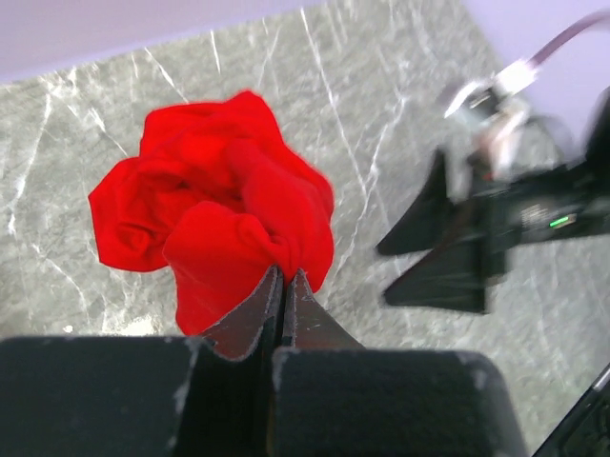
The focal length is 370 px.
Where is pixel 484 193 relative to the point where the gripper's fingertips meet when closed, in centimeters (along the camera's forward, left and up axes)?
(9.1, -12.3, 4.2)

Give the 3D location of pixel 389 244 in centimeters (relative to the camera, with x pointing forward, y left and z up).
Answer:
(37.2, -8.5, -1.3)

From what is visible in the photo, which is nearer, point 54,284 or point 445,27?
point 54,284

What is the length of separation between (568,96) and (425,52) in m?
0.260

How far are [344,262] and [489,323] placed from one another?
230mm

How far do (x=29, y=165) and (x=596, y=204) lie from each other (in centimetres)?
52.1

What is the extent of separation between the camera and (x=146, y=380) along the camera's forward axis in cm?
3.2

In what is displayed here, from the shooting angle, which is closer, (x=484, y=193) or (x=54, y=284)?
(x=484, y=193)

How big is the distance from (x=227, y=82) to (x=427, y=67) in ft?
1.105

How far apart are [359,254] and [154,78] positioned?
33.9 centimetres

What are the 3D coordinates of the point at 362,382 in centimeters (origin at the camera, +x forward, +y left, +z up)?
(3.1, -0.5, -1.3)

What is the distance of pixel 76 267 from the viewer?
14.92 inches

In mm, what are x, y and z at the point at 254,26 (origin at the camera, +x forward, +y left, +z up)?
(525, 70, 290)

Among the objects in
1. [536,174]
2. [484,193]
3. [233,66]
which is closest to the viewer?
[484,193]

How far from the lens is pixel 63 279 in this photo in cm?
37.2

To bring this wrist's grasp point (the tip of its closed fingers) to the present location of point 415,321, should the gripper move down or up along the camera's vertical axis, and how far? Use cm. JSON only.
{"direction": "down", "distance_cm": 9.9}

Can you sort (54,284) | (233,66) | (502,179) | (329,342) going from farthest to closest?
(233,66) > (54,284) > (502,179) > (329,342)

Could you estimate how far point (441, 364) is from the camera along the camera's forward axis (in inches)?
1.27

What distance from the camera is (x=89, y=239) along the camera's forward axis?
1.277ft

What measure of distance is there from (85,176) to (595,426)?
734 mm

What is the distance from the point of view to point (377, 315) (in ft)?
1.536

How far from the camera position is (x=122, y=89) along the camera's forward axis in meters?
0.442

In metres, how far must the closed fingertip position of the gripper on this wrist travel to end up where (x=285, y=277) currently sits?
0.015

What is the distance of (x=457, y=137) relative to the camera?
1.937 feet

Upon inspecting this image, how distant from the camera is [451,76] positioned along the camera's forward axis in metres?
0.623

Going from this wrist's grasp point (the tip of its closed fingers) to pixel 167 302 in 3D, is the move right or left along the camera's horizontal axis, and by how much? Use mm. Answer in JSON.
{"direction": "left", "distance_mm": 140}
